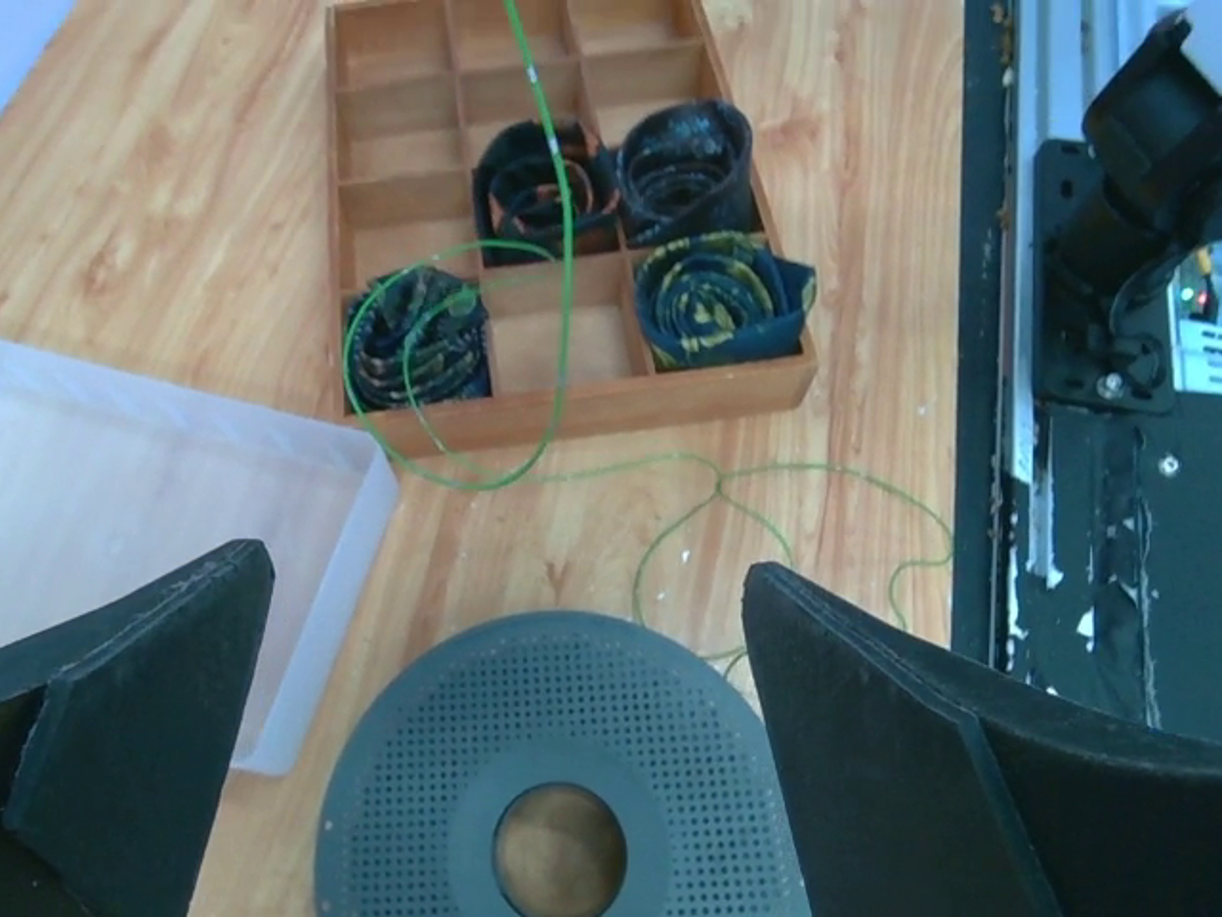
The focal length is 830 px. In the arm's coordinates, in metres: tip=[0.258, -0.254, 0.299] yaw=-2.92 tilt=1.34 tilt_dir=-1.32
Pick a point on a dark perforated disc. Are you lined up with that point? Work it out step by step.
Dark perforated disc: pixel (556, 698)
Spot straight below the gripper: (566, 749)
Gap right in the picture ≈ -0.004 m
Gap up in the picture ≈ 0.021 m
Picture right, in the arm's axes = (cos(yaw), sin(yaw)) = (cos(-2.92), sin(-2.92)) = (-0.976, -0.220)
Picture up, in the arm's axes = (-sin(yaw), cos(yaw)) = (0.220, -0.976)
Move = gap right * picture right + gap up * picture up = -0.004 * (-0.976, -0.220) + 0.021 * (0.220, -0.976) = (0.009, -0.020) m
Target = tip + move = (0.258, -0.254) + (0.009, -0.020) = (0.267, -0.274) m
Distance to move = sqrt(0.009^2 + (-0.020)^2) = 0.022 m
Lined up (within 0.02 m)? 0.022 >= 0.02, so no
